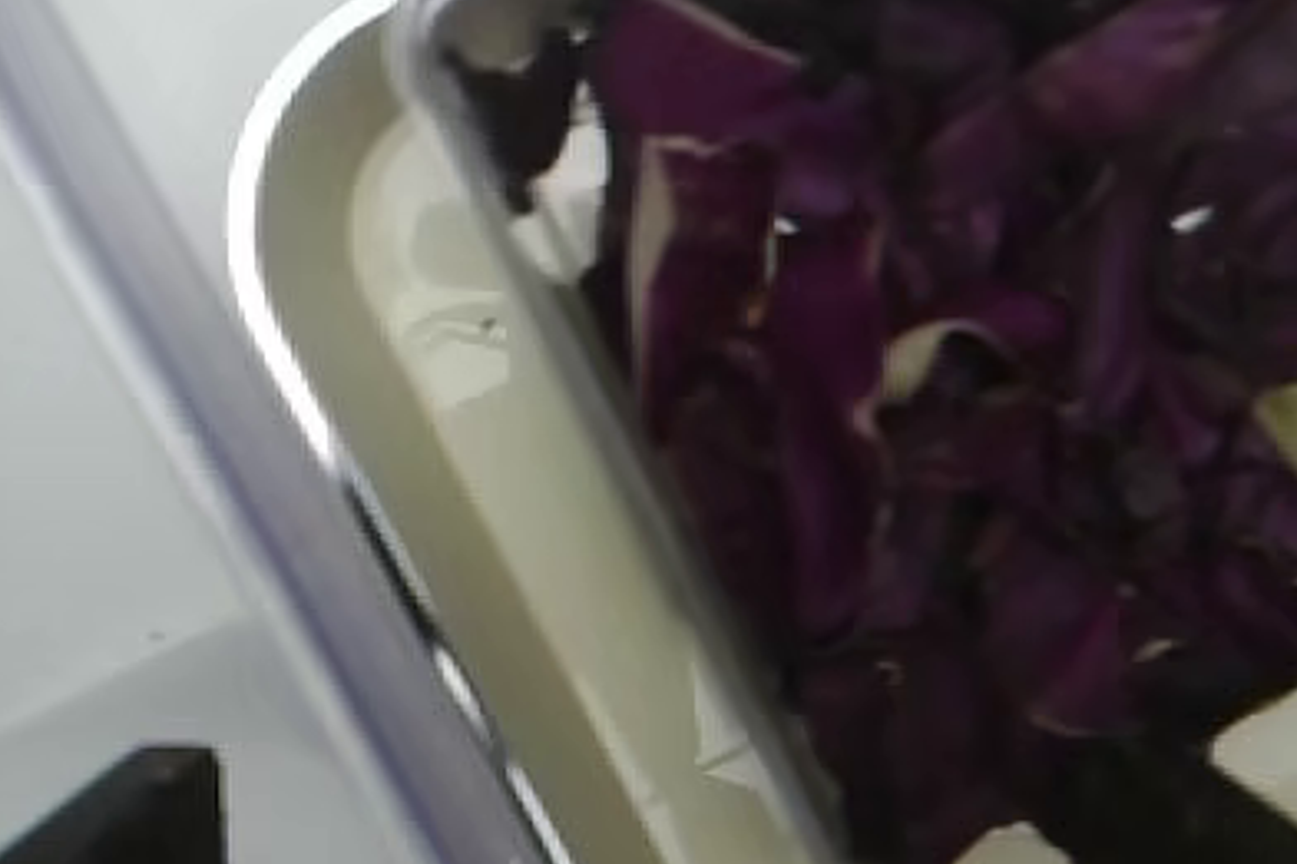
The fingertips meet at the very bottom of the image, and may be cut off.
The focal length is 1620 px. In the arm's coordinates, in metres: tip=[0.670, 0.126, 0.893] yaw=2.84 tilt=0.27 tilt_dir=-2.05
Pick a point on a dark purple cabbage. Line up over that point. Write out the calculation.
Dark purple cabbage: pixel (1014, 124)
Where the gripper would land: (611, 597)
Offset right in the picture ≈ 0.049 m
Offset up in the picture ≈ 0.062 m
Picture right, in the arm's axes = (cos(yaw), sin(yaw)) = (cos(2.84), sin(2.84)) = (-0.955, 0.297)
Picture up, in the arm's axes = (-sin(yaw), cos(yaw)) = (-0.297, -0.955)
Move = offset right × picture right + offset up × picture up = 0.049 × (-0.955, 0.297) + 0.062 × (-0.297, -0.955) = (-0.065, -0.045) m
Goal = tip + move = (0.670, 0.126) + (-0.065, -0.045) = (0.605, 0.081) m
Length of the move = √((-0.065)² + (-0.045)²) = 0.079 m
Lined up before moving (within 0.02 m)? 0.079 ≥ 0.02, so no
